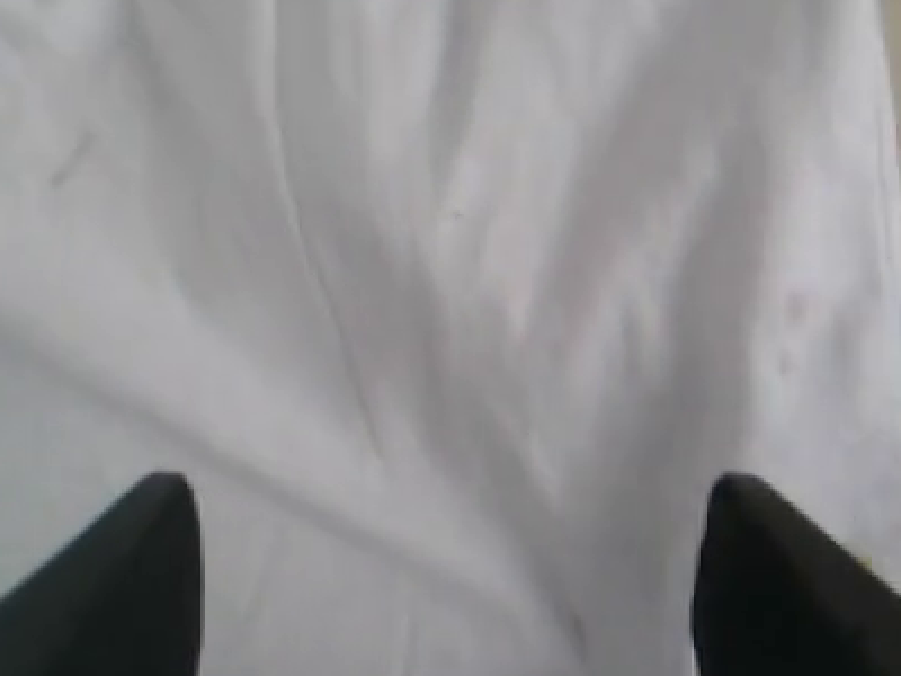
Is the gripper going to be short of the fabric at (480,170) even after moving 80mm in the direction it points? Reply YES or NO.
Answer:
YES
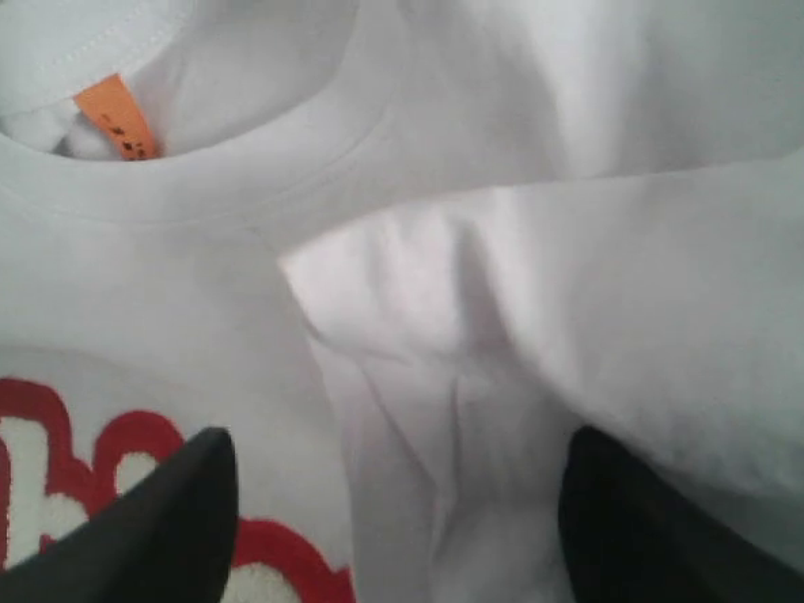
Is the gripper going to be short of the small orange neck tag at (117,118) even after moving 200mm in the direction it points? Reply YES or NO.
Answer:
NO
